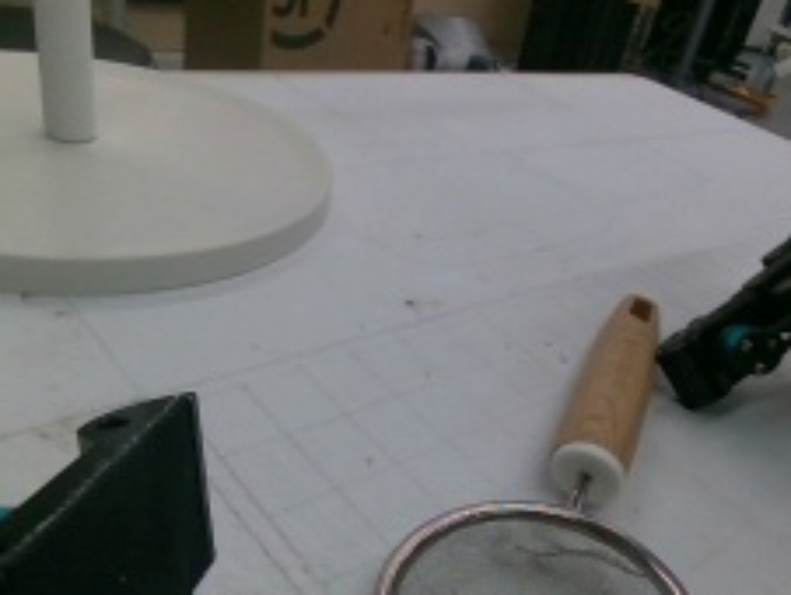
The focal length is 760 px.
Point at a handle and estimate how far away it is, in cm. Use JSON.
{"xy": [596, 449], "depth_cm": 20.7}
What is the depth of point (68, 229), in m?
0.25
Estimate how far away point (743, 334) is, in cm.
25.6
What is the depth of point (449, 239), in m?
0.34
